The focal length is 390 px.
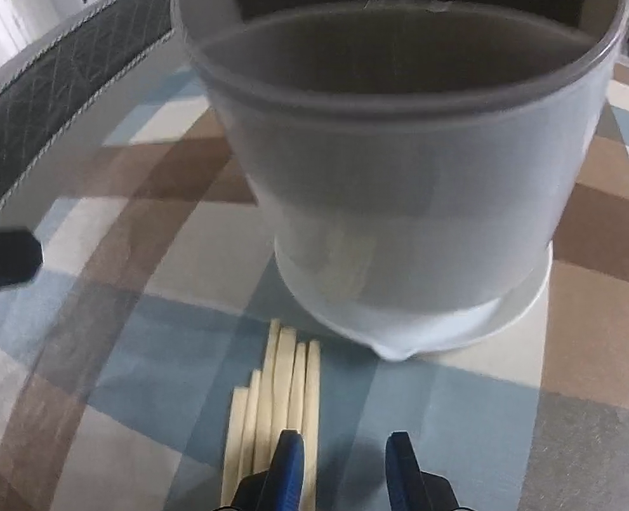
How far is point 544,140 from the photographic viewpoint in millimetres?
66

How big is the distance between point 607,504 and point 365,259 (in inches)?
4.81

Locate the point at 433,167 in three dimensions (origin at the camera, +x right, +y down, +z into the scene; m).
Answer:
(0.022, -0.017, 0.070)

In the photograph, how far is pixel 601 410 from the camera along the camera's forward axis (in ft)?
0.359

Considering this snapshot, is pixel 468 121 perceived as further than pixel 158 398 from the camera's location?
No

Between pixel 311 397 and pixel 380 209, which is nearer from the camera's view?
pixel 380 209

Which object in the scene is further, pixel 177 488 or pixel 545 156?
pixel 177 488

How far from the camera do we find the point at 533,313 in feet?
0.461

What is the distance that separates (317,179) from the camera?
82mm

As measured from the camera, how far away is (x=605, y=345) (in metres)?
0.125

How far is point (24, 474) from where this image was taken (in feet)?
0.450

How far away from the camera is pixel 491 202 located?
0.077m

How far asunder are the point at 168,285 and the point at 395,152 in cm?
15.0

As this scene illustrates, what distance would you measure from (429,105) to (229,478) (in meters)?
0.129

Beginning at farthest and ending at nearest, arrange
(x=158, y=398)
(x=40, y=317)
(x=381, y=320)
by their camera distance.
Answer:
(x=40, y=317) > (x=158, y=398) > (x=381, y=320)

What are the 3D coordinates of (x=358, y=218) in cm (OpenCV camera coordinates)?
(1.0, -0.8, 8.7)

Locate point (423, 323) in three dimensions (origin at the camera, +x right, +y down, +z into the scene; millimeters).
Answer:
(35, 21, 121)

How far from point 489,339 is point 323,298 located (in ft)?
0.217

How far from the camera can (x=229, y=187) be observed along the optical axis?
0.735 ft

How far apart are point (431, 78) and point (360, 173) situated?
0.090 ft

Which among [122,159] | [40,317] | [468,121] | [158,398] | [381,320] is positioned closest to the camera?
[468,121]

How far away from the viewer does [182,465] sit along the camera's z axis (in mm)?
129

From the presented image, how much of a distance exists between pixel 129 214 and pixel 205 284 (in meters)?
0.095
